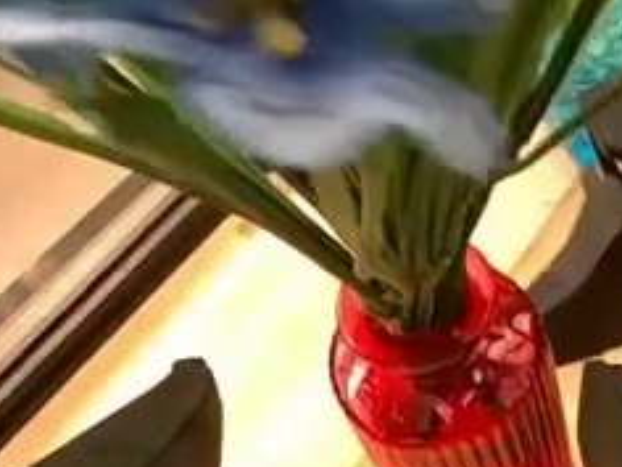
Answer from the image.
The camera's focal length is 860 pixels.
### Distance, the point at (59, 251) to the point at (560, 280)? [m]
roughly 1.602m

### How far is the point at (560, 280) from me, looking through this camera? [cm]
roughly 23.8cm

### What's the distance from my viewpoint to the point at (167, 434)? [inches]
roughly 3.3in

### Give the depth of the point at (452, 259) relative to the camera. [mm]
roughly 151mm

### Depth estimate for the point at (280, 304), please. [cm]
roughly 36.2cm

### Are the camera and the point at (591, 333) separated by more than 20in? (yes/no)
no

